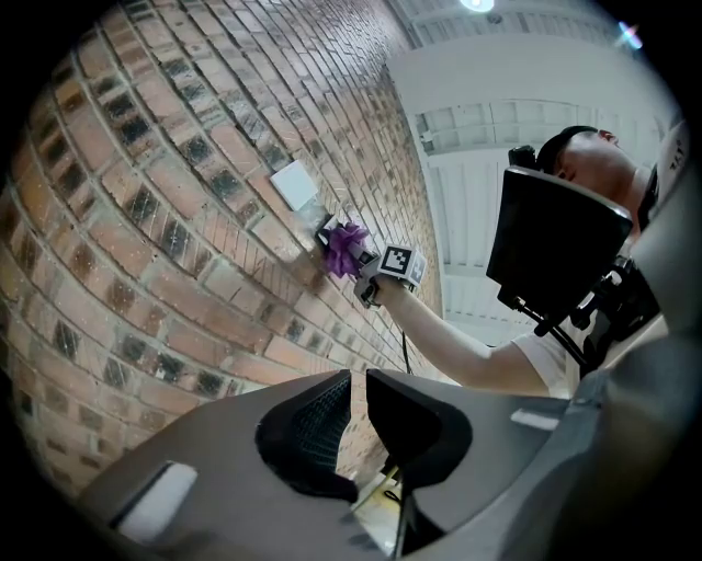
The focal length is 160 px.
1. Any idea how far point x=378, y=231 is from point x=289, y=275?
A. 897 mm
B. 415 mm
B
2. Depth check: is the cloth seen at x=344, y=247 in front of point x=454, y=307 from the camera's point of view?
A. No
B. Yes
B
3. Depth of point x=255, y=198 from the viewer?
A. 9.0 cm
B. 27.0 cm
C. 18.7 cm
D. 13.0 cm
B
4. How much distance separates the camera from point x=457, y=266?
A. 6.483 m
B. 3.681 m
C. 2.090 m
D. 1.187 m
C
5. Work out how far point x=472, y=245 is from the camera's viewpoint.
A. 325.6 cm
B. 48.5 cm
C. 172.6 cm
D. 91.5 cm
C
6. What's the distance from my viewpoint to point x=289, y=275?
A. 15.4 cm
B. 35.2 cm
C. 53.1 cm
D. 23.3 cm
B
